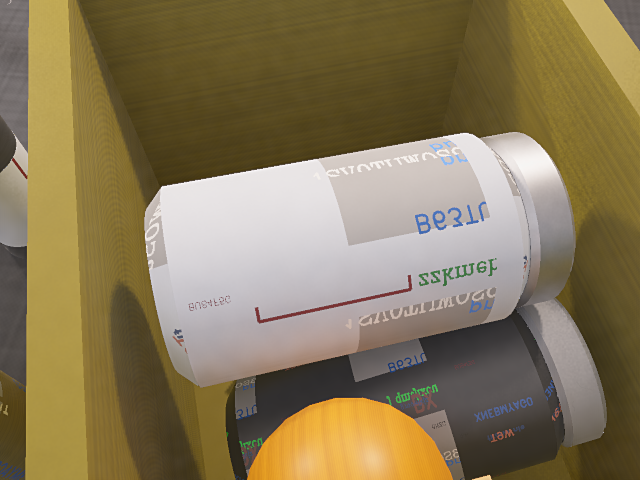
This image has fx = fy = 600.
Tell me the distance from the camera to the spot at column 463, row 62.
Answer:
311 mm
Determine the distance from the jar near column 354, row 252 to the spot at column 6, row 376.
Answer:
190 mm
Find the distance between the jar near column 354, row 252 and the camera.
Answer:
169 mm
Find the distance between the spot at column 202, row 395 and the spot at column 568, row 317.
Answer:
189 mm
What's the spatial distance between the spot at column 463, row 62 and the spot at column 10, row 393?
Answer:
268 mm
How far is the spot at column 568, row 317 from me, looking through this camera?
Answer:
209 mm
